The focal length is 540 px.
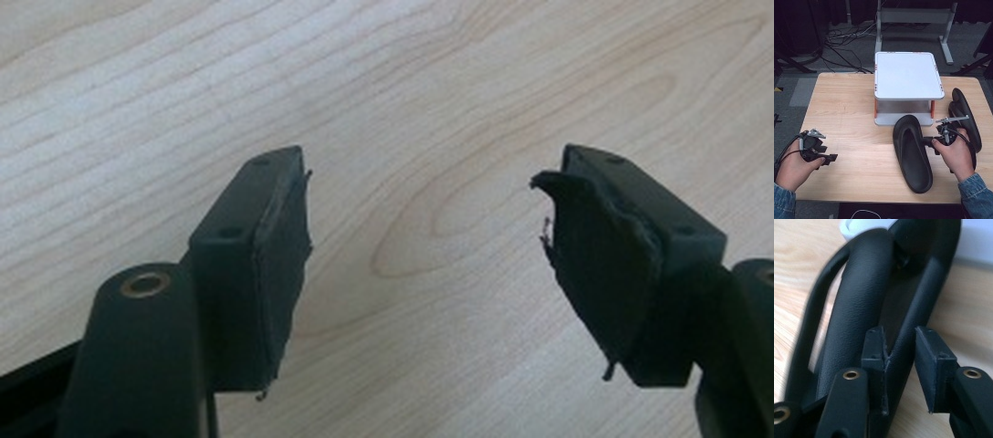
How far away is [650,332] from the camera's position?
80mm

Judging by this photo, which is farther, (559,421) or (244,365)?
(559,421)

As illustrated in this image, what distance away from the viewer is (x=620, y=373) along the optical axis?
0.16 meters

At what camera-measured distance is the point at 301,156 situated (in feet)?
0.36

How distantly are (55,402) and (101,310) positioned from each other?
0.044ft

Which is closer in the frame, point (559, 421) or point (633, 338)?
point (633, 338)

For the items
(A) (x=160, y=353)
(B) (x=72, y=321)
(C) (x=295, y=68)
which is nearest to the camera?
(A) (x=160, y=353)

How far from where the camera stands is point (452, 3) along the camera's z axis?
18.0 cm

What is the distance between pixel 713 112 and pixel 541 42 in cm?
6.6

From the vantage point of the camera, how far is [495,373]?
0.16m

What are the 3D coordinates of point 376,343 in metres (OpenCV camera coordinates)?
(-0.003, 0.036, 0.156)

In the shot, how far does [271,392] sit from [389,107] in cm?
9.2

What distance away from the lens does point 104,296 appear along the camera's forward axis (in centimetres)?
7.4

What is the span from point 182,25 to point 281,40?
0.03 metres

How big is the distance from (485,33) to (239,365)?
140mm

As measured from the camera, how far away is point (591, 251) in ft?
0.31

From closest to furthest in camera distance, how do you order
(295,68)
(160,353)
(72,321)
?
1. (160,353)
2. (72,321)
3. (295,68)

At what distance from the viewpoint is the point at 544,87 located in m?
0.18

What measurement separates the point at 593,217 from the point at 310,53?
112mm

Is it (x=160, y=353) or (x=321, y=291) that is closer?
(x=160, y=353)

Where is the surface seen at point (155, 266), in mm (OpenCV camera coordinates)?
(-34, 7, 80)

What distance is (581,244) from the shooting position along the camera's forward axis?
0.10 meters

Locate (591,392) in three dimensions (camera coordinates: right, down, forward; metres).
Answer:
(0.061, 0.052, 0.160)
